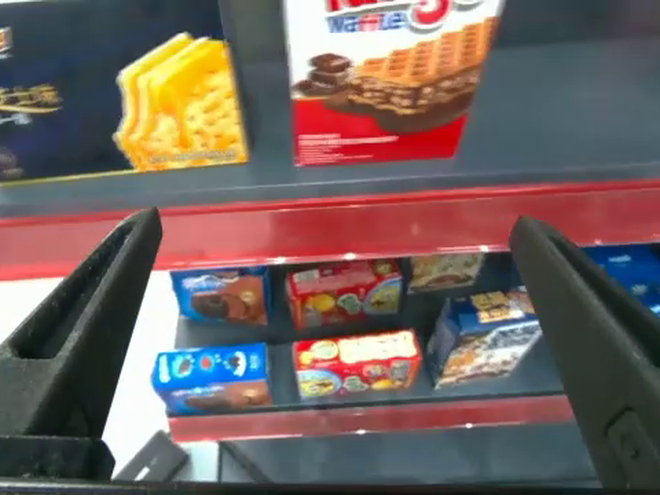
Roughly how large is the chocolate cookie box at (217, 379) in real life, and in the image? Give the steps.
Physical size ≈ 13.2 cm
Edge pixels: (153, 384), (267, 376)
Size in pixels = √((267 − 153)² + (384 − 376)²) = 114 px
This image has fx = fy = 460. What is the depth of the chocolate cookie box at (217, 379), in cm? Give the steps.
Distance from the camera = focal length × physical size / size in pixels = 460 × 13.2 / 114 = 53.3 cm
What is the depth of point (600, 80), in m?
0.321
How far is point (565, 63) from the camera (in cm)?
33.4
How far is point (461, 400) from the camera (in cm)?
57.3
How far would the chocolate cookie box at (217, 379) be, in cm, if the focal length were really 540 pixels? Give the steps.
Distance from the camera = focal length × physical size / size in pixels = 540 × 13.2 / 114 = 62.5 cm
